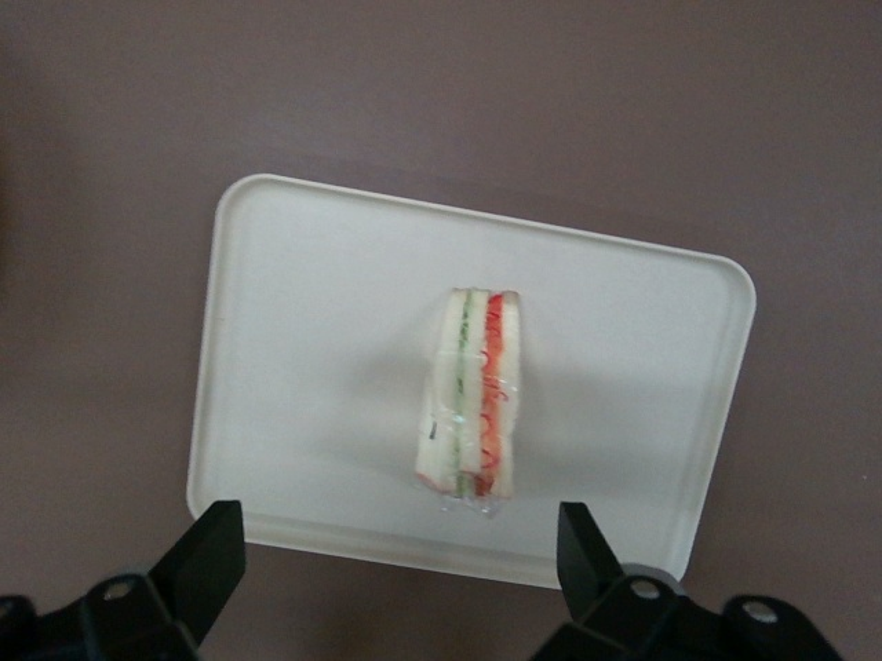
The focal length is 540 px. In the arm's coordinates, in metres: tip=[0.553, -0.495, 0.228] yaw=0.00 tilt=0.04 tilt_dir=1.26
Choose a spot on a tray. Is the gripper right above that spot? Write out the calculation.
Tray: at (303, 358)
Going straight down, the gripper lands at: (422, 371)
Gap right in the image ≈ -0.084 m
Gap up in the image ≈ 0.010 m
Image right, in the arm's axes = (cos(yaw), sin(yaw)) = (cos(0.00), sin(0.00)) = (1.000, 0.000)
Image up, in the arm's axes = (-sin(yaw), cos(yaw)) = (0.000, 1.000)
Move = gap right * image right + gap up * image up = -0.084 * (1.000, 0.000) + 0.010 * (0.000, 1.000) = (-0.084, 0.010) m
Goal = tip + move = (0.553, -0.495) + (-0.084, 0.010) = (0.469, -0.485) m
Length of the move = sqrt((-0.084)^2 + 0.010^2) = 0.085 m
Lined up (within 0.02 m)? 0.085 >= 0.02, so no
